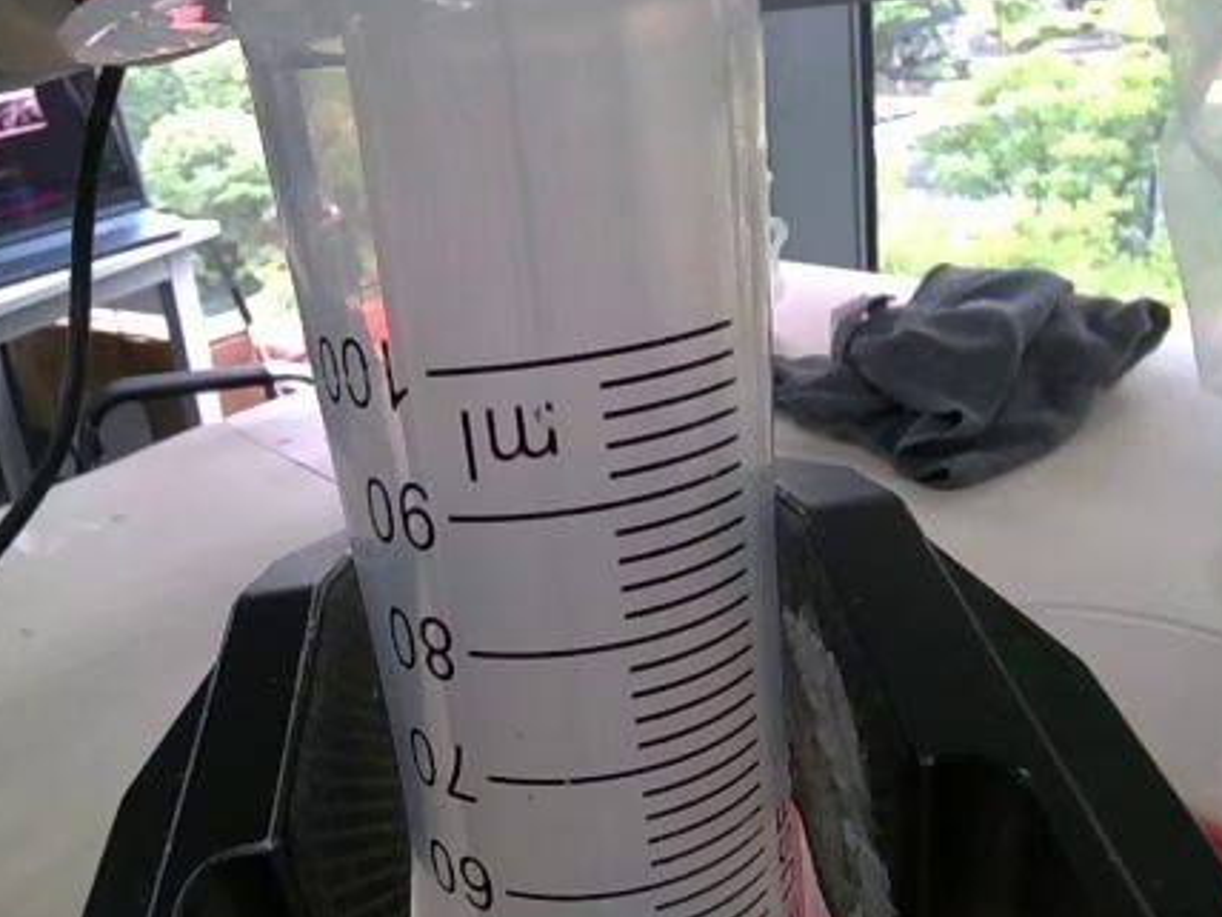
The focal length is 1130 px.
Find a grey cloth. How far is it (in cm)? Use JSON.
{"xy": [969, 378], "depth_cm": 49.2}
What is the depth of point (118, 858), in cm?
6.4
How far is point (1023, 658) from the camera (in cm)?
6.6
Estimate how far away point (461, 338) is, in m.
0.073
